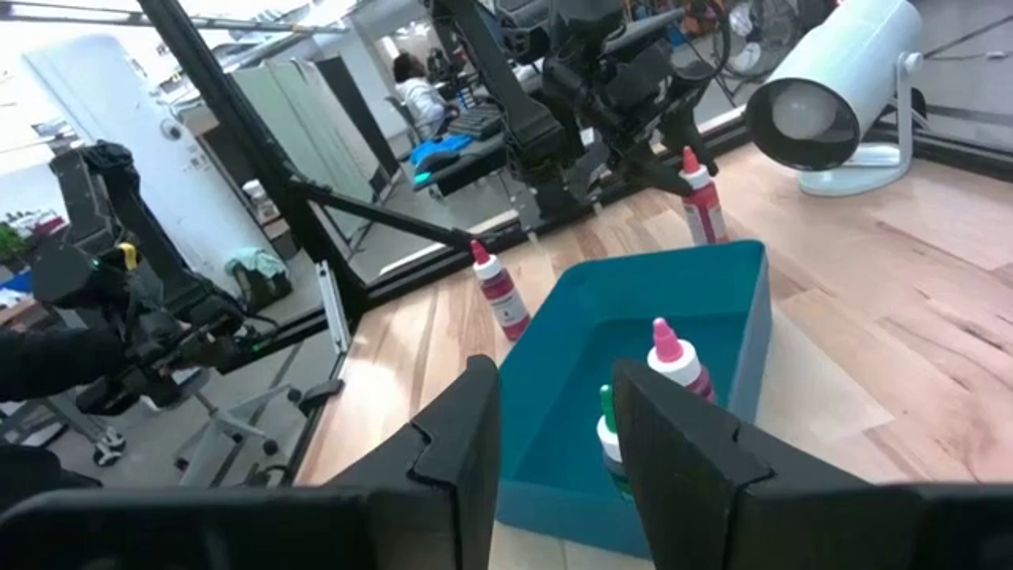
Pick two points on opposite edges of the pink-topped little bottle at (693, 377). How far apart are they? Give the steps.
Actual size ~ 5.2 cm
Edge pixels: (653, 339), (716, 398)
Size in the image = sqrt((716 - 653)**2 + (398 - 339)**2) = 86 px
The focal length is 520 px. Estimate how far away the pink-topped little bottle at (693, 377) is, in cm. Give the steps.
Distance from the camera = focal length * actual size / size in the image = 520 * 5.2 / 86 = 31.4 cm
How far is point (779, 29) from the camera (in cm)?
367.9
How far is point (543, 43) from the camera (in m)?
0.52
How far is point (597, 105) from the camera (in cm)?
50.8
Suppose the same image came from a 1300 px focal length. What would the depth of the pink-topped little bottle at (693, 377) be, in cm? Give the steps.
Distance from the camera = focal length * actual size / size in the image = 1300 * 5.2 / 86 = 78.6 cm
